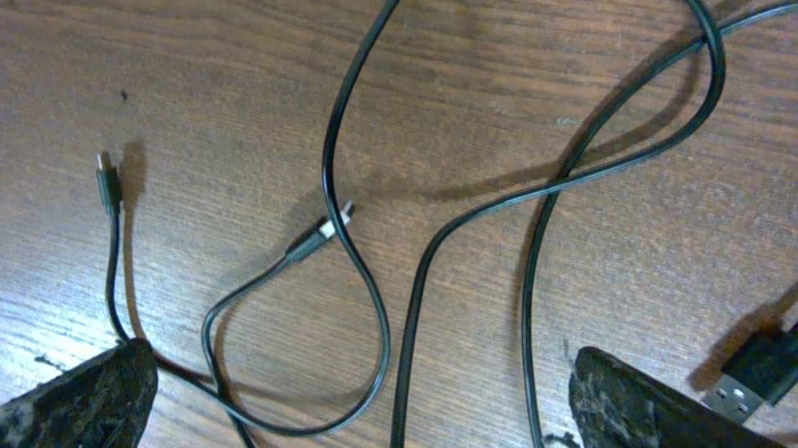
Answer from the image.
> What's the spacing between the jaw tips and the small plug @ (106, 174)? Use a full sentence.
Distance from the claw tips to the small plug @ (106, 174) is estimated at 15.5 cm.
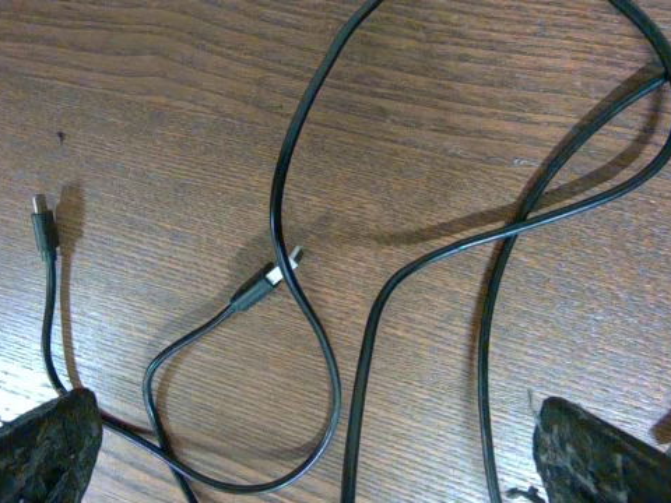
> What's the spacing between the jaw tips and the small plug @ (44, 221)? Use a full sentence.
Distance from the claw tips to the small plug @ (44, 221) is estimated at 15.5 cm.
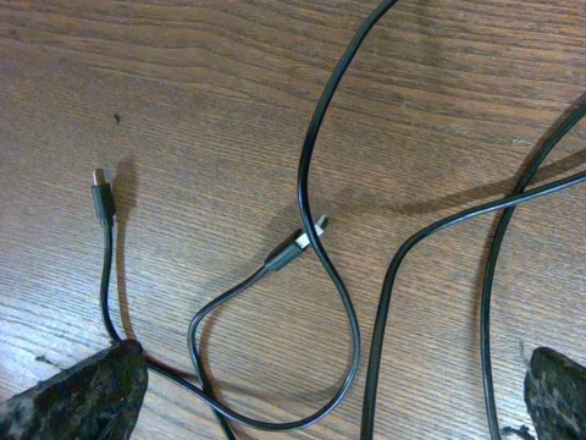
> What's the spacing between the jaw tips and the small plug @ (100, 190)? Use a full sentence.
Distance from the claw tips to the small plug @ (100, 190) is estimated at 15.5 cm.
